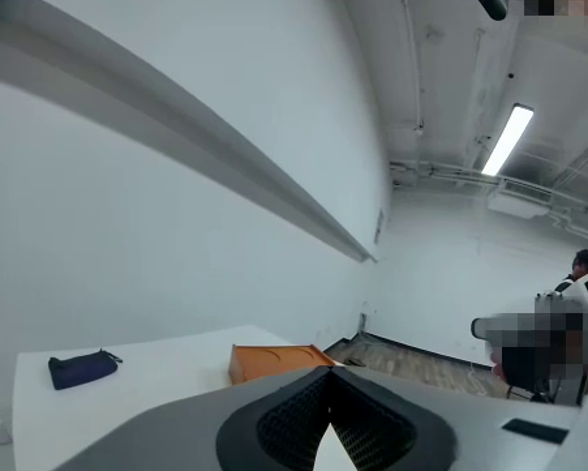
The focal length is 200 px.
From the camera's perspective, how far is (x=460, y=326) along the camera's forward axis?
7.721 ft

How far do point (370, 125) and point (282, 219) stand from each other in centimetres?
156.8

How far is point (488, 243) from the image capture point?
98.36 inches

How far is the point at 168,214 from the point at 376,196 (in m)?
2.434

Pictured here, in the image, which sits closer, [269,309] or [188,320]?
[188,320]

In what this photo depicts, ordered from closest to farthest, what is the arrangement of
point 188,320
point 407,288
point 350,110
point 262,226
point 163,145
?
point 163,145 → point 188,320 → point 262,226 → point 350,110 → point 407,288

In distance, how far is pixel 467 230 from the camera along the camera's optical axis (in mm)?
2755

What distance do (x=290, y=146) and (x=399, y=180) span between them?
10.609 feet

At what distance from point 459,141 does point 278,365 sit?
337.0 cm

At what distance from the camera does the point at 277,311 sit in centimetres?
129.1

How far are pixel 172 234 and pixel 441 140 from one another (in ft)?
10.832

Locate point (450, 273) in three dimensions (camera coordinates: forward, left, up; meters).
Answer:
(2.712, -2.690, -0.572)

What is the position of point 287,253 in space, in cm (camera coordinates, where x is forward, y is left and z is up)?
(133.3, 4.5, -12.2)

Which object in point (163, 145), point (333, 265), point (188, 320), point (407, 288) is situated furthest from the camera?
point (407, 288)

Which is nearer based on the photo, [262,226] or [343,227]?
[262,226]

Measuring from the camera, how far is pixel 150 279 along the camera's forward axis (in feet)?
2.101

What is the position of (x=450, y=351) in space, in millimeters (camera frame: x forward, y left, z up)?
(2310, -2630, -1909)

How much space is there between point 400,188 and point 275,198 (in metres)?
3.350

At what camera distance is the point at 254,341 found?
667mm

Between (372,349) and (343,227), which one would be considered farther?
(372,349)

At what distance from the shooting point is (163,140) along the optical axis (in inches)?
24.80

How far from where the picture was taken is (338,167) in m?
1.433

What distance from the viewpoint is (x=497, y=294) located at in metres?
2.180
